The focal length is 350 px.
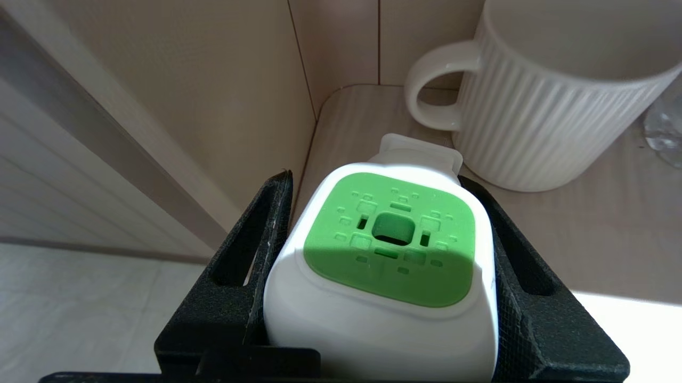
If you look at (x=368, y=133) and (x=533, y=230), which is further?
(x=368, y=133)

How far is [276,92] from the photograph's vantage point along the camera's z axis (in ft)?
0.629

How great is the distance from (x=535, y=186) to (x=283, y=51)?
6.91 inches

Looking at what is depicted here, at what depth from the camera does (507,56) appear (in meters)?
0.160

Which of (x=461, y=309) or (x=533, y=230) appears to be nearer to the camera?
(x=461, y=309)

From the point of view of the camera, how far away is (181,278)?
105.7cm

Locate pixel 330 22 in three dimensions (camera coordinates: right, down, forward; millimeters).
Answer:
(-7, -120, 236)

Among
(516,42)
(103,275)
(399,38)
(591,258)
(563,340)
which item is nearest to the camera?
(563,340)

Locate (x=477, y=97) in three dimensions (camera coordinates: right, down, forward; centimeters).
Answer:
(7.6, -5.6, 19.2)

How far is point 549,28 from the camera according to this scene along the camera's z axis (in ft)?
0.571

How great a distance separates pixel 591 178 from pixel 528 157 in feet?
0.230

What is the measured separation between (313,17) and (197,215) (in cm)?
16.0

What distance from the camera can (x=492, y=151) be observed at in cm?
20.7

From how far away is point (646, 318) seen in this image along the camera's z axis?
7.46 inches

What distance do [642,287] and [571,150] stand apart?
0.091m

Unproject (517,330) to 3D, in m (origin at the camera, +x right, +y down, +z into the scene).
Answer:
(0.040, 0.031, 0.079)

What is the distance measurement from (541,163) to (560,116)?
0.039 meters

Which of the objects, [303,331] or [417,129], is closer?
[303,331]

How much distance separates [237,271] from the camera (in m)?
0.093

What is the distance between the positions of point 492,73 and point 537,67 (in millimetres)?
24

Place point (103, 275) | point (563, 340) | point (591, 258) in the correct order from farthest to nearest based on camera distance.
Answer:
point (103, 275)
point (591, 258)
point (563, 340)

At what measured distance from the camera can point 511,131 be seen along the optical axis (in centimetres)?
18.6

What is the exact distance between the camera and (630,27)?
174 millimetres
